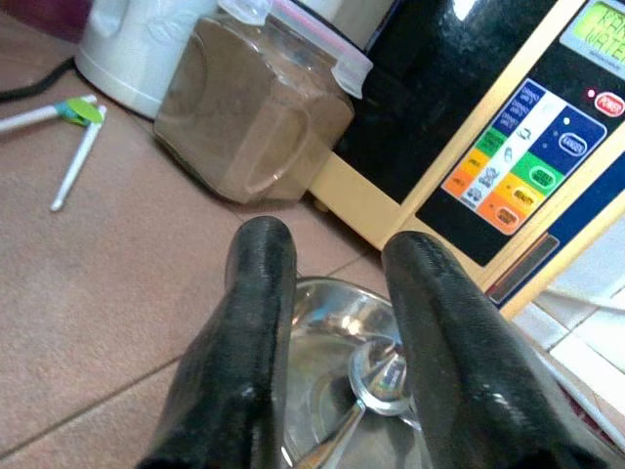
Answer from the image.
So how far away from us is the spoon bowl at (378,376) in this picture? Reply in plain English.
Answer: 21.2 cm from the camera.
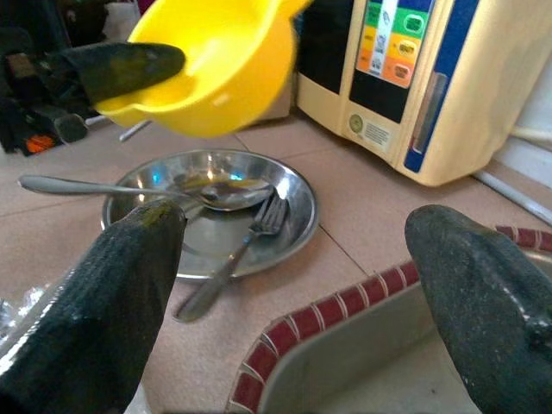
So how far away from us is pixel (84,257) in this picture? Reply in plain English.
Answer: 6.7 cm from the camera.
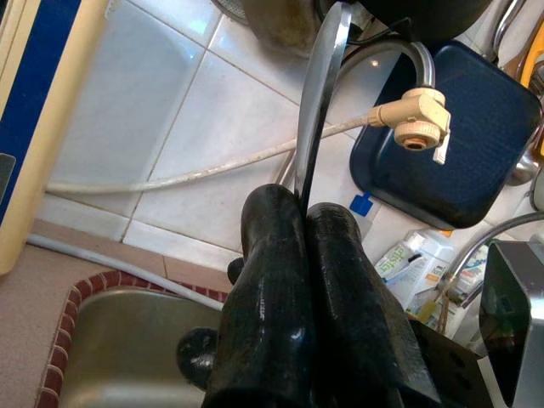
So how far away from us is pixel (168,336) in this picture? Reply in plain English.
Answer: 42.1 cm from the camera.
